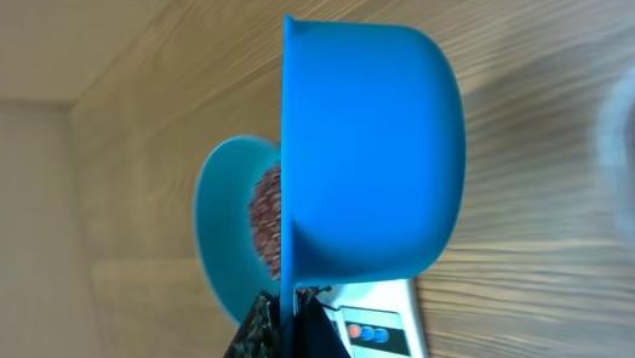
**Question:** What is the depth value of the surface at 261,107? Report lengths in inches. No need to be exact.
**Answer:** Roughly 17 inches.

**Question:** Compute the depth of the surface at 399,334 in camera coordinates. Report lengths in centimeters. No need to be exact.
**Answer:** Roughly 33 centimeters.

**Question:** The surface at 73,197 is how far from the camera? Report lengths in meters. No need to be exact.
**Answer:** Roughly 0.90 meters.

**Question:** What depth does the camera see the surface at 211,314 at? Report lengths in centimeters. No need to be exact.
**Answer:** Roughly 56 centimeters.

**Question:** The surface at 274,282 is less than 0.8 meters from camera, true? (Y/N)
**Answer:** Y.

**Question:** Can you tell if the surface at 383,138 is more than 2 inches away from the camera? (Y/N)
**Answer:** Y.

